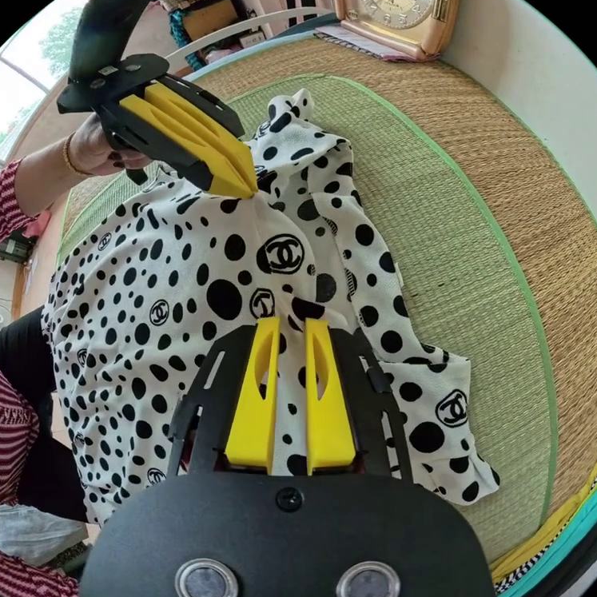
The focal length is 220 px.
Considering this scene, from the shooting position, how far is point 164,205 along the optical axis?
0.28 m

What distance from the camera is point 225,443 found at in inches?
2.21

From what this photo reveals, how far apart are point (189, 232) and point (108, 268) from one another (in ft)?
0.59

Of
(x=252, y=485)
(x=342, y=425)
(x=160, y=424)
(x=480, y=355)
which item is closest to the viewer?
(x=252, y=485)

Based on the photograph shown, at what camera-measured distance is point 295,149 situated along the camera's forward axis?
22.6 centimetres

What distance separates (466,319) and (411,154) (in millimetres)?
199

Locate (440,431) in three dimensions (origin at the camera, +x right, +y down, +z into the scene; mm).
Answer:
(123, 109, 147)

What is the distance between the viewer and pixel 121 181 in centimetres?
33.9

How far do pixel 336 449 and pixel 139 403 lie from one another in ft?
0.95

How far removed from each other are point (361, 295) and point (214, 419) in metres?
0.17

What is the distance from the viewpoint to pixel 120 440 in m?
0.22

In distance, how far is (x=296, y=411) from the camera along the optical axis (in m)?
0.19

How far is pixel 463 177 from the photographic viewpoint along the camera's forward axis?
0.21 metres

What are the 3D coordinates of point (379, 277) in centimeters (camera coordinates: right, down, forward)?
(7.2, -1.9, 19.4)

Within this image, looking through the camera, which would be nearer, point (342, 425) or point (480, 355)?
point (342, 425)

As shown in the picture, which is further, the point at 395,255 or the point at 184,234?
the point at 184,234

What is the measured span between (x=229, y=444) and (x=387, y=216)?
0.23 m

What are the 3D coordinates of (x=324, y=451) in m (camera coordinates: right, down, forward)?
(0.008, 0.045, 0.056)

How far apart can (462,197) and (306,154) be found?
0.581 ft

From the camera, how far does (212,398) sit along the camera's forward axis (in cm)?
7.0

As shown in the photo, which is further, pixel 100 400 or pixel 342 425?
pixel 100 400

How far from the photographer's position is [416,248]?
0.20 meters

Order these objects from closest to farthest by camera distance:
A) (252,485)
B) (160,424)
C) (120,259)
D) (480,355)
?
(252,485) < (480,355) < (160,424) < (120,259)
